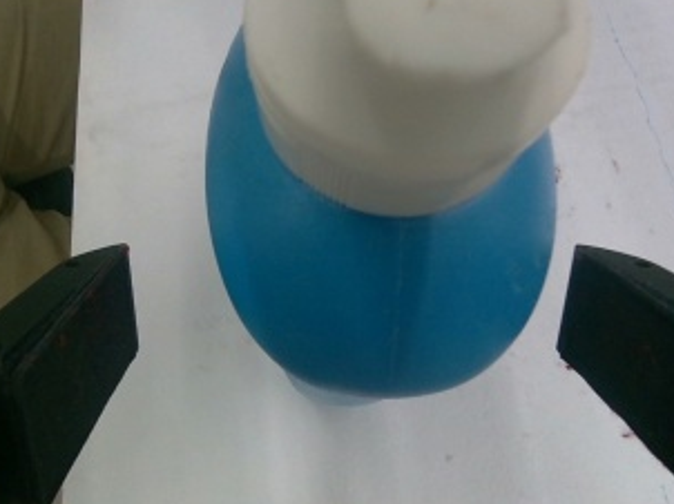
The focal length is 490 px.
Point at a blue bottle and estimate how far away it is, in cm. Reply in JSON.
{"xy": [384, 297], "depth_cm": 6.1}
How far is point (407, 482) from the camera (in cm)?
20.4
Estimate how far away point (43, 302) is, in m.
0.074
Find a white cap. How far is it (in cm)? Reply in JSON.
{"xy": [418, 65], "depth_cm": 3.4}
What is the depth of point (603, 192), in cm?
24.0
